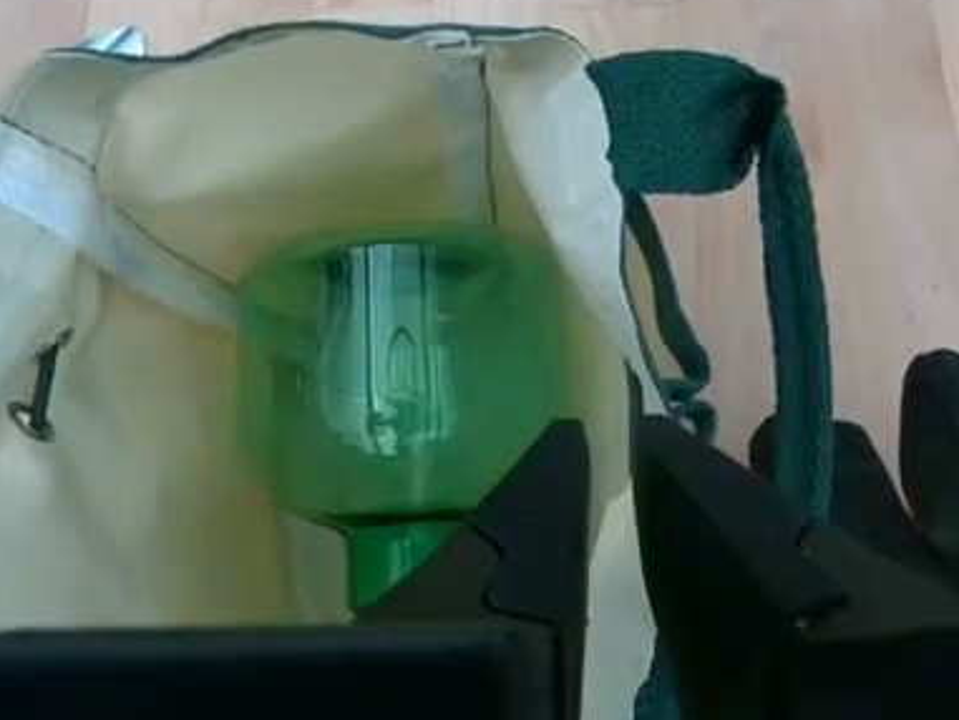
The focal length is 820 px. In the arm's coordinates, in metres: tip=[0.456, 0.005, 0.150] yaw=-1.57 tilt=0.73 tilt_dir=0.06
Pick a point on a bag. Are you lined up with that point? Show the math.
Bag: at (152, 164)
Where the gripper would land if lowered vertically: (590, 545)
Gap right in the picture: about -0.091 m
Gap up in the picture: about 0.068 m
Picture right, in the arm's axes = (cos(yaw), sin(yaw)) = (cos(-1.57), sin(-1.57)) = (0.001, -1.000)
Picture up, in the arm's axes = (-sin(yaw), cos(yaw)) = (1.000, 0.001)
Move = gap right * picture right + gap up * picture up = -0.091 * (0.001, -1.000) + 0.068 * (1.000, 0.001) = (0.068, 0.091) m
Target = tip + move = (0.456, 0.005) + (0.068, 0.091) = (0.524, 0.096) m
Length of the move = sqrt(0.068^2 + 0.091^2) = 0.114 m
Lined up (within 0.02 m)? 0.114 >= 0.02, so no
